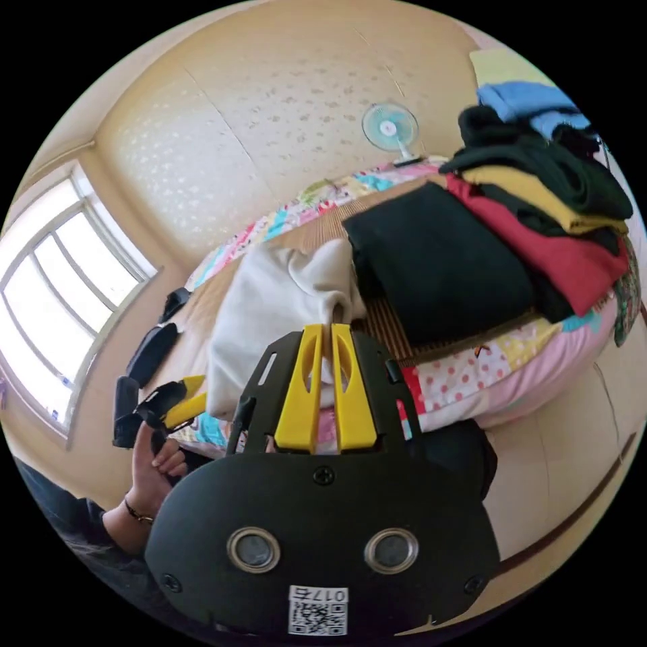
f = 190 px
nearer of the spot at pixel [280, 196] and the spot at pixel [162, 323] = spot at pixel [162, 323]
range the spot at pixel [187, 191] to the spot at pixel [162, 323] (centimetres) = 121.5
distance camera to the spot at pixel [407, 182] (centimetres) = 64.7
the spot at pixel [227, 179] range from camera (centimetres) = 113.4
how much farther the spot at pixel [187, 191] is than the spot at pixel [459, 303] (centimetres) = 96.1
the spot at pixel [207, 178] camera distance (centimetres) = 109.8
